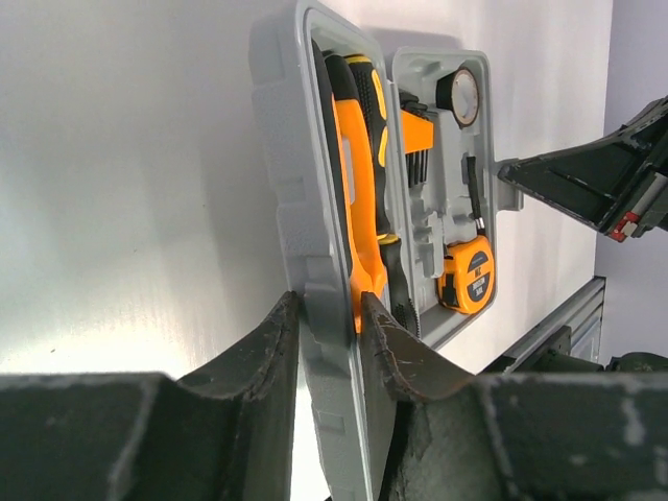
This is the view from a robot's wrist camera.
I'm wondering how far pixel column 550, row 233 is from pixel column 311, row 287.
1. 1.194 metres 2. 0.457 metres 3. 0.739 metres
2. 0.457 metres
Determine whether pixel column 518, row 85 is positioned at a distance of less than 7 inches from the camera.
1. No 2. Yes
1. No
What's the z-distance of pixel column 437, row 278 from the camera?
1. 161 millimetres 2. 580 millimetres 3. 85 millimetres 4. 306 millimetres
4. 306 millimetres
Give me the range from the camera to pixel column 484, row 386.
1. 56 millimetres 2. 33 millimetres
2. 33 millimetres
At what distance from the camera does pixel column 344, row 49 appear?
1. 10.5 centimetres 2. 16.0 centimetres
2. 16.0 centimetres
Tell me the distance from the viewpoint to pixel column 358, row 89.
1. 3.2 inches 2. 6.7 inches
2. 6.7 inches
